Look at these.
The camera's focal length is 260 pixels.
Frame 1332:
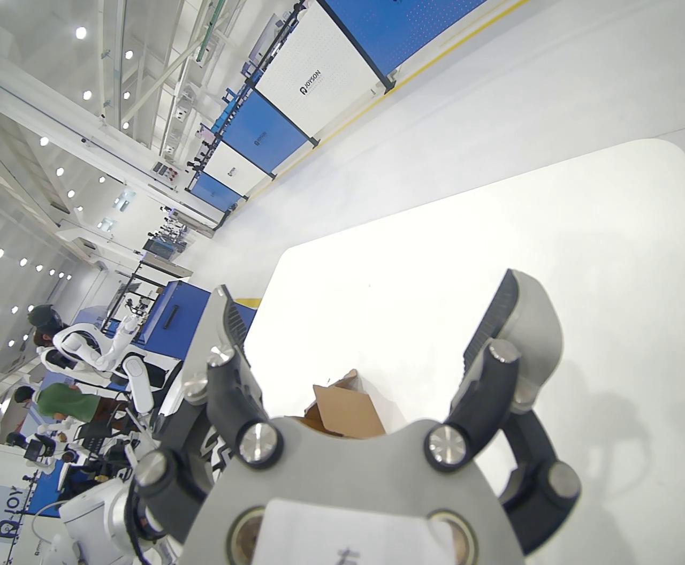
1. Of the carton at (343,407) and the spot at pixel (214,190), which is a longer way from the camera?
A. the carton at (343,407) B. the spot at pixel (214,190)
B
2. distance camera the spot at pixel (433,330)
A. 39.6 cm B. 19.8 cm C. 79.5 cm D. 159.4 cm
A
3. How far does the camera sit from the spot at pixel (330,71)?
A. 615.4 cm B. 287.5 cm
B
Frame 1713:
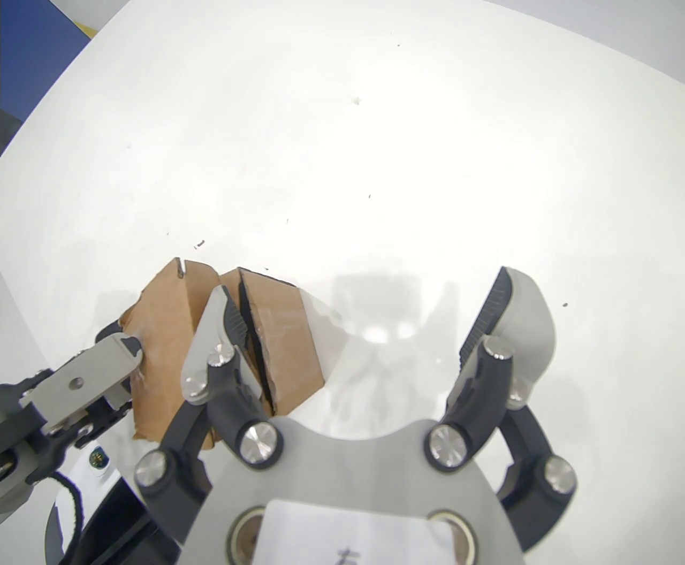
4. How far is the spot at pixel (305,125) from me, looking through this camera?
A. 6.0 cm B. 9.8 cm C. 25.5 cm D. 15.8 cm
C
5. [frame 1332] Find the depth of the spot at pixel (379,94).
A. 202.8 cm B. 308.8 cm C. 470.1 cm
B
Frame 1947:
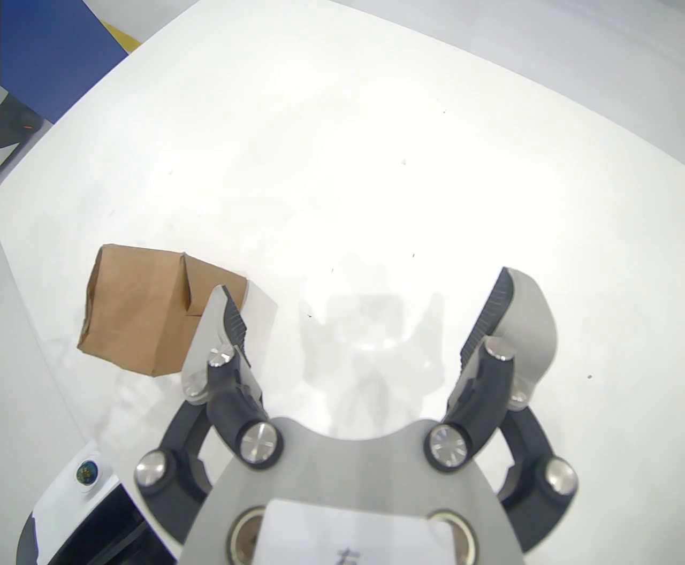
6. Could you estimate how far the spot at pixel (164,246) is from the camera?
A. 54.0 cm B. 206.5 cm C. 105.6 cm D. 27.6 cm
D
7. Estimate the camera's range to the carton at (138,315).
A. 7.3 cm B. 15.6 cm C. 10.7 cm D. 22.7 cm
B
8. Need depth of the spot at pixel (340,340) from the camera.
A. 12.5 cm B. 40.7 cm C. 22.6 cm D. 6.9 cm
C
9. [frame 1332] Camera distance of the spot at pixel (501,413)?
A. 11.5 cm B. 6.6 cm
B
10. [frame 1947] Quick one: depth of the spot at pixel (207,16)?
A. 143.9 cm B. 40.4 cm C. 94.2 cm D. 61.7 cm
B
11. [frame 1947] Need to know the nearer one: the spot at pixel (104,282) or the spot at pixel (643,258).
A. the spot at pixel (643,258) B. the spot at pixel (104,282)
B
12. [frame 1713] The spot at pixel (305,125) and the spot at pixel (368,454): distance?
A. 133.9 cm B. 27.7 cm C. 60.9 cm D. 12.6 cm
B
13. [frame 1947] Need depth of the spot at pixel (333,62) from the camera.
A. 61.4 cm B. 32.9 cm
B
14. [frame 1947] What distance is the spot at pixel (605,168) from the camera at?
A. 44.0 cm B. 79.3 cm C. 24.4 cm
C
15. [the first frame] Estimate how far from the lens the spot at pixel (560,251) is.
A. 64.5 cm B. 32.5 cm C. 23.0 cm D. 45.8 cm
B
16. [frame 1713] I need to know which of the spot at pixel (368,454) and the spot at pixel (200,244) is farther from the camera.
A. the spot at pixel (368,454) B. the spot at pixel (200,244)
B
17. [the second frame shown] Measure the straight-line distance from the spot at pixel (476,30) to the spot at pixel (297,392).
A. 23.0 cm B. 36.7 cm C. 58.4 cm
B
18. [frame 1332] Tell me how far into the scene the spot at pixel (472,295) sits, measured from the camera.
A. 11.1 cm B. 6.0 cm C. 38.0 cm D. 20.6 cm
C
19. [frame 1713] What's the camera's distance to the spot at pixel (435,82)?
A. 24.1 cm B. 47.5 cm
A
